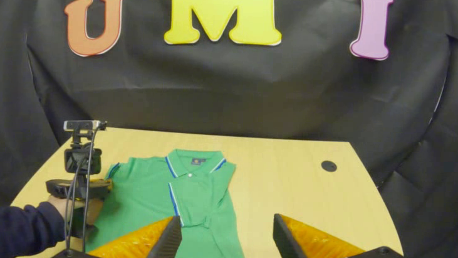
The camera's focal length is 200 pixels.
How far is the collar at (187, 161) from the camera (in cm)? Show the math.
Actual span ≈ 17.5 cm
Opposite edges: (167, 164), (223, 157)
Span in pixels = √((223 - 167)² + (164 - 157)²) = 56 px
Depth = focal length × actual span / span in pixels = 200 × 17.5 / 56 = 62.5 cm
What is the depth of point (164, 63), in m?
0.592
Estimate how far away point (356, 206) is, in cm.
42.4
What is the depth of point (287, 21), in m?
0.486
